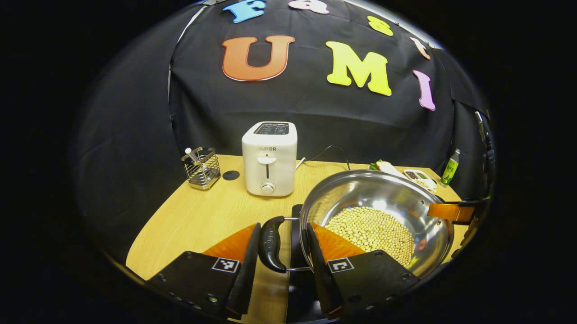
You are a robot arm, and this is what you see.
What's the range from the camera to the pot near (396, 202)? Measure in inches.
8.3

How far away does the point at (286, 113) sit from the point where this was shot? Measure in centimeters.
52.3

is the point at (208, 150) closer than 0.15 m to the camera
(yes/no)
No.

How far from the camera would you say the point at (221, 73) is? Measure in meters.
0.429

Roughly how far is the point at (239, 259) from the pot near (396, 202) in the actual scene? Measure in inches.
11.1

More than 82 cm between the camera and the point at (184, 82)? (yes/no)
No.

